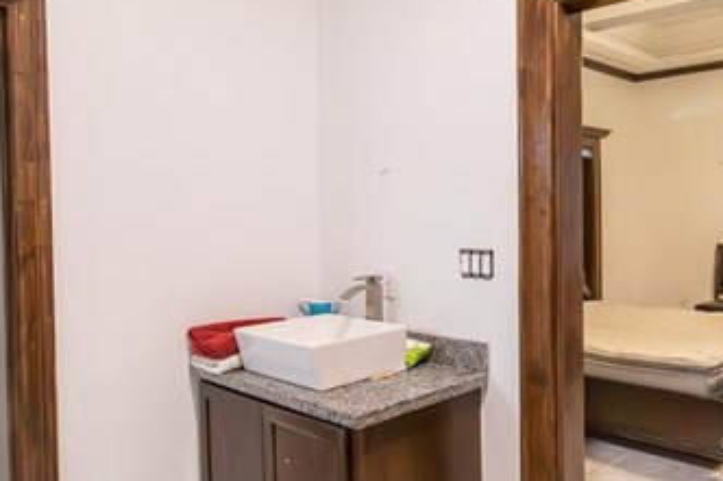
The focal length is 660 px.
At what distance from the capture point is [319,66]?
9.54 feet

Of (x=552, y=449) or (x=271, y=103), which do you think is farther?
(x=271, y=103)

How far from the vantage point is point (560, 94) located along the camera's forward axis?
1.98 m

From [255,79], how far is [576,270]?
1520 millimetres

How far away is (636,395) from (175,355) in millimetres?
2678

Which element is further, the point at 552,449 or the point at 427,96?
the point at 427,96

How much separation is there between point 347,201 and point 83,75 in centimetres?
103

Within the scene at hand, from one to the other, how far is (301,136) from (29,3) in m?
1.05

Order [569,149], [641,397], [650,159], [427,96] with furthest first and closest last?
[650,159], [641,397], [427,96], [569,149]

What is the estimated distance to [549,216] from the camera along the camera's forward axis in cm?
199

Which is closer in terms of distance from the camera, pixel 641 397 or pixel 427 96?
pixel 427 96

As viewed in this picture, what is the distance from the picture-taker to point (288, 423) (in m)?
2.15

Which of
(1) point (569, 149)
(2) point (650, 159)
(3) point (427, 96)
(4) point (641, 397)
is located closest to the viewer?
(1) point (569, 149)

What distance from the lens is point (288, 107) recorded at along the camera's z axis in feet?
9.37

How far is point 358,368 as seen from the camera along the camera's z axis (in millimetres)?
2212

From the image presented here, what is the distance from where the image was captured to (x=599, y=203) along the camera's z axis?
254 inches

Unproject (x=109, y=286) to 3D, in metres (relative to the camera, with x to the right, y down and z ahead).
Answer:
(-0.85, 0.16, 2.46)

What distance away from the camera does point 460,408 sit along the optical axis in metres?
2.21

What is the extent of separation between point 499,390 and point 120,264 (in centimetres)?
140

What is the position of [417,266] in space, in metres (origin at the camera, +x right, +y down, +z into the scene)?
(0.22, 0.10, 2.49)

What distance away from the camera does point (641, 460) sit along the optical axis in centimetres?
377

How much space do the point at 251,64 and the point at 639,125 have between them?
5708mm

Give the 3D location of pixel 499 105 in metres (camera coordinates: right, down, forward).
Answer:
(0.47, -0.45, 2.16)
